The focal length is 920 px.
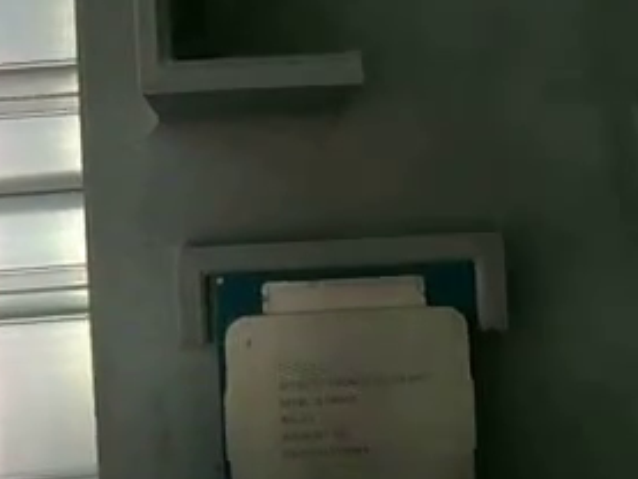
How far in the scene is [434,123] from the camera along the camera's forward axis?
173 millimetres

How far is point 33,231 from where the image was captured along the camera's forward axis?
0.567ft

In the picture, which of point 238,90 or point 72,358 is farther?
point 72,358

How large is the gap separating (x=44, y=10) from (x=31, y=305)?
57mm

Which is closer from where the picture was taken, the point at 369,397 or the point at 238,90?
the point at 238,90

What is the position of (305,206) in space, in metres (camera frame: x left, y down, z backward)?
(0.003, -0.006, -0.171)

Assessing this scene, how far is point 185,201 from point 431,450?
0.205 feet

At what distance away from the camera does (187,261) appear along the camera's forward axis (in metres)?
0.161

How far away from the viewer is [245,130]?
0.170 meters

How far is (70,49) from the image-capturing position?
0.171 meters

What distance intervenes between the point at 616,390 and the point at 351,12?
88mm

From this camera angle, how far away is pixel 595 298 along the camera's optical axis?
0.585ft

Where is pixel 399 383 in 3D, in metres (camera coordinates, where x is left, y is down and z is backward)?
(-0.014, 0.025, -0.160)

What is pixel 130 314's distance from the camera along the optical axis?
0.552 feet

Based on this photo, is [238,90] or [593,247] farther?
[593,247]

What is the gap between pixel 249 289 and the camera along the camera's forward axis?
0.161 meters

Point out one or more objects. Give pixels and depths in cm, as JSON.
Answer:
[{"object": "cpu", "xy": [344, 415], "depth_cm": 15.9}]

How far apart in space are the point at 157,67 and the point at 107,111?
0.131ft
